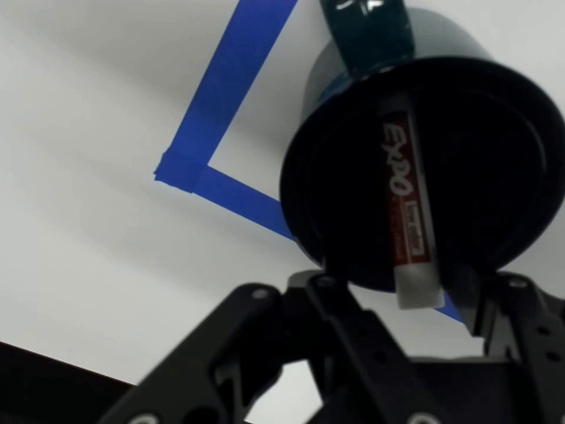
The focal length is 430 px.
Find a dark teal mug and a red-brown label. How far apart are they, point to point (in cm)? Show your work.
Dark teal mug: at (492, 130), depth ≈ 17.5 cm
Red-brown label: at (403, 190), depth ≈ 17.6 cm
Difference in the image plane ≈ 4.3 cm
Depth difference = 17.6 − 17.5 = 0.1 cm
Total distance = √(difference in the image plane² + depth difference²) = √(4.3² + 0.1²) = 4.3 cm
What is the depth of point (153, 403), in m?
0.082
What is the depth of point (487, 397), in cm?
8.6
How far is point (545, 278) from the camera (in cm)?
30.8
